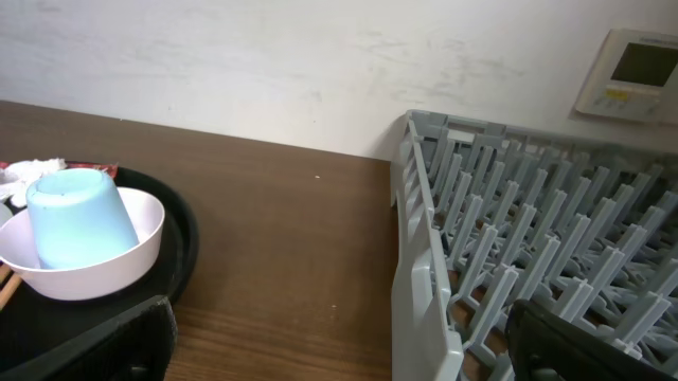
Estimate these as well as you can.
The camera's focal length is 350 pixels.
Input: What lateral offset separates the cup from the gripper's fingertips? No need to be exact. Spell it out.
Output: Left twenty centimetres.
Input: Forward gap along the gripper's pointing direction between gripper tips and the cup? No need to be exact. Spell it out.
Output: Sixteen centimetres.
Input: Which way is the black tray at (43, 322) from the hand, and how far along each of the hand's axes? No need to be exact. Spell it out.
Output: Left twenty-three centimetres, down thirteen centimetres, forward thirteen centimetres.
